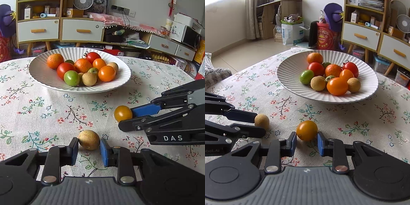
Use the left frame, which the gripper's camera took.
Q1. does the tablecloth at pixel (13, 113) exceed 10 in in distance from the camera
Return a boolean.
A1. false

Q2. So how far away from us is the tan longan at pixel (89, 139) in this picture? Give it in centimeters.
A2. Maybe 14.6 cm.

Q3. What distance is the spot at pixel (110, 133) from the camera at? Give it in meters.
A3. 0.187 m, roughly.

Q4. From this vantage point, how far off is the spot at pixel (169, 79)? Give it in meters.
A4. Somewhere near 0.404 m.

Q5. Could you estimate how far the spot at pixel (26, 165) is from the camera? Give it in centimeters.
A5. Approximately 6.3 cm.

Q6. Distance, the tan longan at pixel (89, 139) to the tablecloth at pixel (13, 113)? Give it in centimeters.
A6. Just about 13.6 cm.

